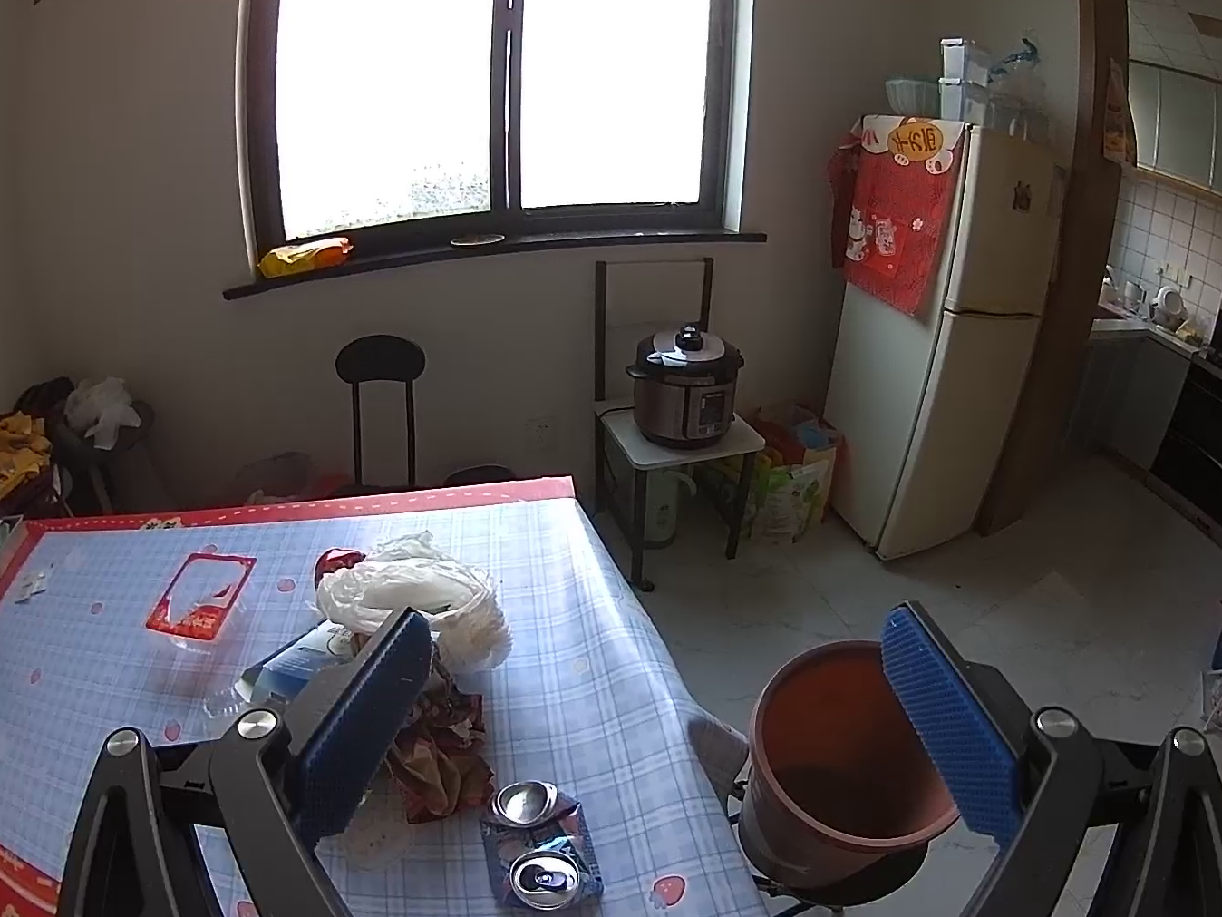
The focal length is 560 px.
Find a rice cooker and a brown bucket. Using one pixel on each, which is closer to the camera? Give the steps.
Rice cooker: at (686, 388), depth ≈ 136.9 cm
Brown bucket: at (837, 760), depth ≈ 61.2 cm
Compare the depths: 61.2 < 136.9
Closer: brown bucket
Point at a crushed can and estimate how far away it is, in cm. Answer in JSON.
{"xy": [542, 843], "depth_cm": 35.4}
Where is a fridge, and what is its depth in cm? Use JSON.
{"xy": [945, 335], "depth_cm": 132.3}
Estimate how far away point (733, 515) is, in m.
1.683
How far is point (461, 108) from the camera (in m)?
1.281
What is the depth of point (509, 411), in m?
1.642
